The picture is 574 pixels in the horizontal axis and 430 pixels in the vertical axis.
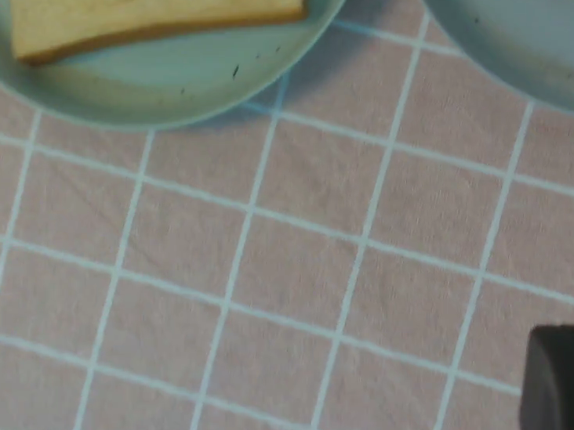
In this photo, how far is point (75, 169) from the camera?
303 millimetres

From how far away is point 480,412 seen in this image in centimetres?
28.4

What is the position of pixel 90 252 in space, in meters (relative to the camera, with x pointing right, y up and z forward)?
(-0.083, -0.016, 0.303)

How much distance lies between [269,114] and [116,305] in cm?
10.3

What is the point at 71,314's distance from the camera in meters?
0.305

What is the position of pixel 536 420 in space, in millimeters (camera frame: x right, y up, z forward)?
(30, -25, 87)

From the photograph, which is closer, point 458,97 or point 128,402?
point 458,97

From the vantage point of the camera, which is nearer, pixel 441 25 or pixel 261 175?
pixel 441 25

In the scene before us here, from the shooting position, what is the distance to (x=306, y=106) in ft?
0.949

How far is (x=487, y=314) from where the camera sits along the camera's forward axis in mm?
282

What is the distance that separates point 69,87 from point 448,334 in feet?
0.603

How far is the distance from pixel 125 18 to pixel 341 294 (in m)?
0.138

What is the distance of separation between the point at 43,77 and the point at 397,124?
145mm

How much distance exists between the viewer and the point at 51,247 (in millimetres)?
305

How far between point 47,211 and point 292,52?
0.408ft

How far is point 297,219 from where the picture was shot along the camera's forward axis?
0.955 ft

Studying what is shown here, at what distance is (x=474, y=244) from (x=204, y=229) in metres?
0.110

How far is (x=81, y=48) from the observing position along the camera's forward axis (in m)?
0.287

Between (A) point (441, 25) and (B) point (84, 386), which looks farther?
(B) point (84, 386)

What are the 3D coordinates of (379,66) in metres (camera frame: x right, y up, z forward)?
(0.037, 0.060, 0.285)

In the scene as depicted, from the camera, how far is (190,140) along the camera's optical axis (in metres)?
0.296
